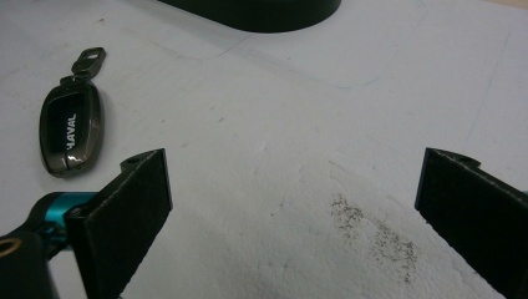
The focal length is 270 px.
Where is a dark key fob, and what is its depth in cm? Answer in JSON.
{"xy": [72, 121], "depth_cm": 18.4}
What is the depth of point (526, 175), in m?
0.158
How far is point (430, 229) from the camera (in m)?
0.142
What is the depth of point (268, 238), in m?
0.145
